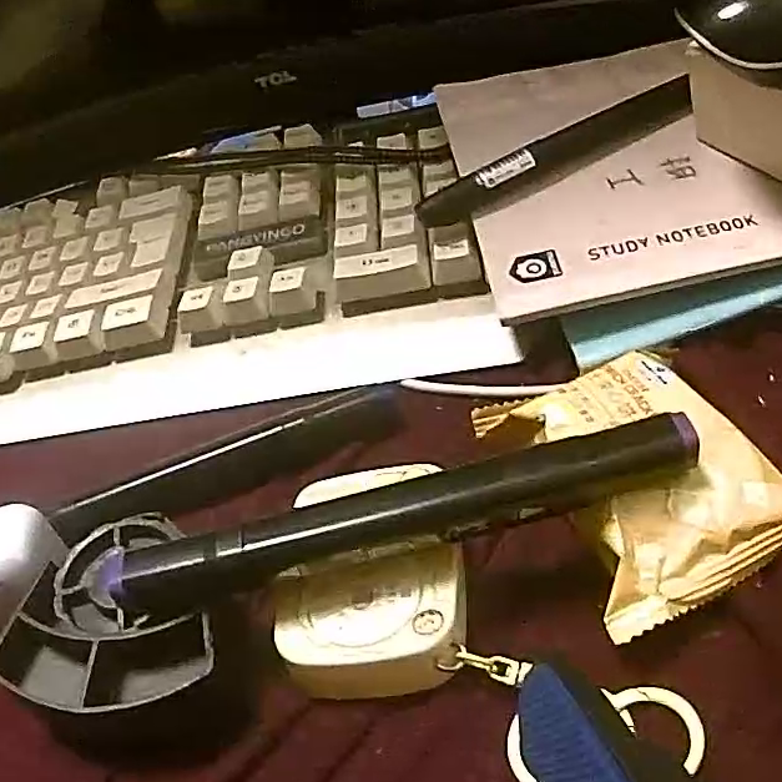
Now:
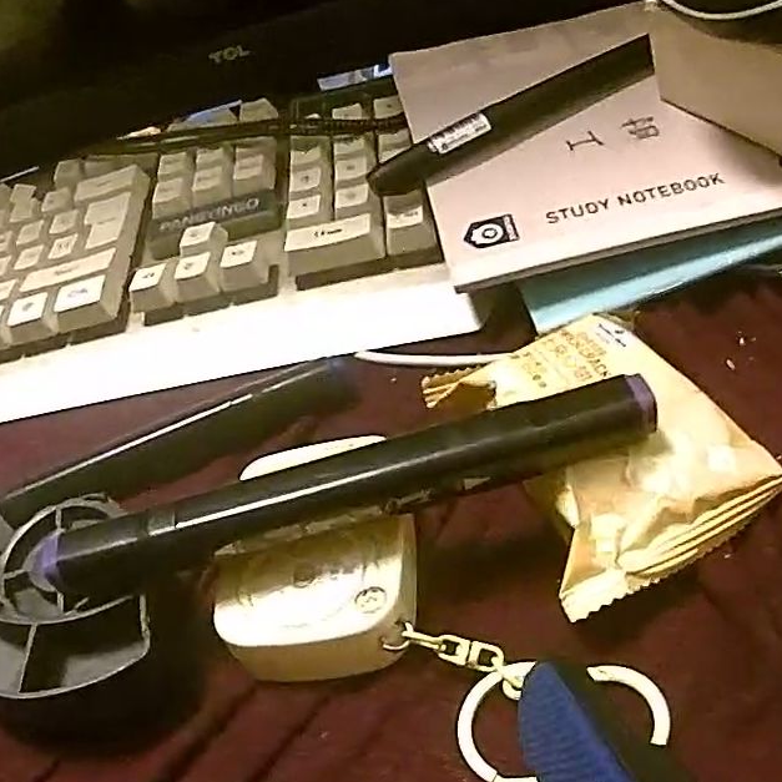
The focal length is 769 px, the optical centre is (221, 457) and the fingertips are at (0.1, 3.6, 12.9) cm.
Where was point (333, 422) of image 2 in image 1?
[381, 449]
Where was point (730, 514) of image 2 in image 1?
[762, 545]
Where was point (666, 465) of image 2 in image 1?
[705, 499]
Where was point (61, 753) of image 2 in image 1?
[118, 767]
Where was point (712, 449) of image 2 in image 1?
[747, 484]
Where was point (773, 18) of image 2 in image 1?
out of view
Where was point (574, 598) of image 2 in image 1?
[618, 622]
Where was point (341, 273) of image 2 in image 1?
[387, 302]
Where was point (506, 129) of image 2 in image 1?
[550, 165]
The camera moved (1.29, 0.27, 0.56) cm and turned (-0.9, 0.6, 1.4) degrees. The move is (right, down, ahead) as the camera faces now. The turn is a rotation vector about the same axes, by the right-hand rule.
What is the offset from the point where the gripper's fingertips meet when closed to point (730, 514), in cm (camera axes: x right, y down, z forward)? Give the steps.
Match in image 1: (762, 545)
Lens distortion: too large to triangulate
Estimated depth ≈ 13.9 cm
Right of the camera ≈ 11.0 cm
Down from the camera ≈ 1.2 cm
From the fingertips = (right, down, depth) − fingertips = (11.0, 1.2, 13.9) − (0.1, 3.6, 12.9) = (10.9, -2.4, 1.0) cm
Between the fingers? no
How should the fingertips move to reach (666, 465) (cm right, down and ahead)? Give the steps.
Match in image 1: (705, 499)
Lens distortion: too large to triangulate
Estimated depth ≈ 14.4 cm
Right of the camera ≈ 9.5 cm
Down from the camera ≈ 0.2 cm
From the fingertips = (right, down, depth) − fingertips = (9.5, 0.2, 14.4) − (0.1, 3.6, 12.9) = (9.4, -3.4, 1.5) cm
Between the fingers? no
